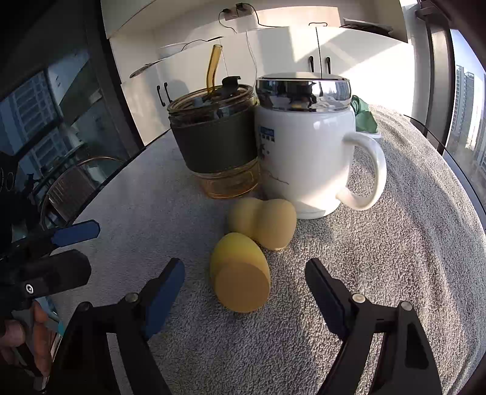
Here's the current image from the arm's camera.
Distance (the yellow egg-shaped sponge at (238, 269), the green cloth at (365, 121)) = 12 inches
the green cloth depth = 9 inches
